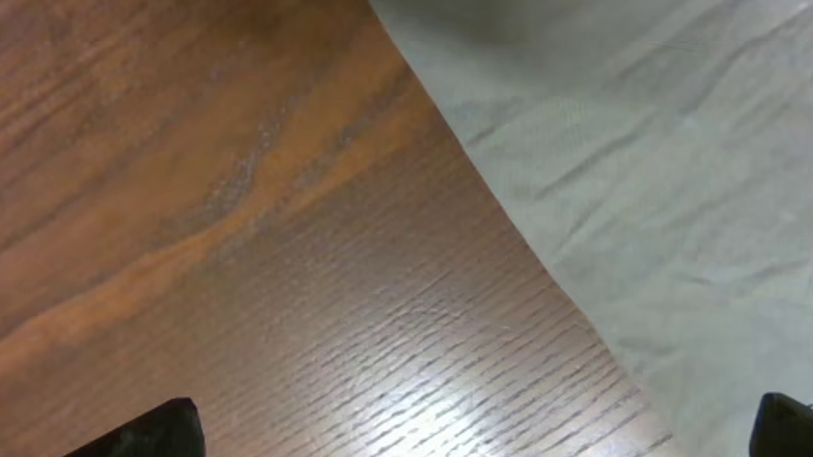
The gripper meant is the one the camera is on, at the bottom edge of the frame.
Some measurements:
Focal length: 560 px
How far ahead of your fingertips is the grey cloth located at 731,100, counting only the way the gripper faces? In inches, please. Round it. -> Roughly 5 in ahead of the tips.
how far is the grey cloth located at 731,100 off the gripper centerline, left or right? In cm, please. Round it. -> 9 cm right, approximately.
